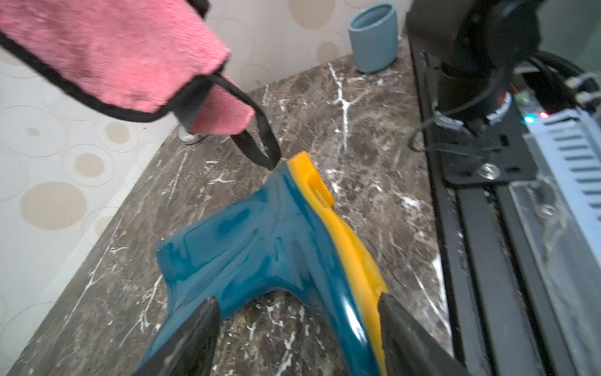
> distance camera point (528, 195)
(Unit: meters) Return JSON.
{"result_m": 0.187}
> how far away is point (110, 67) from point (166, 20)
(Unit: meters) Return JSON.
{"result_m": 0.045}
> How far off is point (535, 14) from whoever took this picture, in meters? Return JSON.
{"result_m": 0.146}
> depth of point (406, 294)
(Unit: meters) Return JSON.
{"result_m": 0.191}
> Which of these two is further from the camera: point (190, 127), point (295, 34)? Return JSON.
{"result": "point (295, 34)"}
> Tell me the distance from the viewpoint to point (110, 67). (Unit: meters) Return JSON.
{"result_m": 0.133}
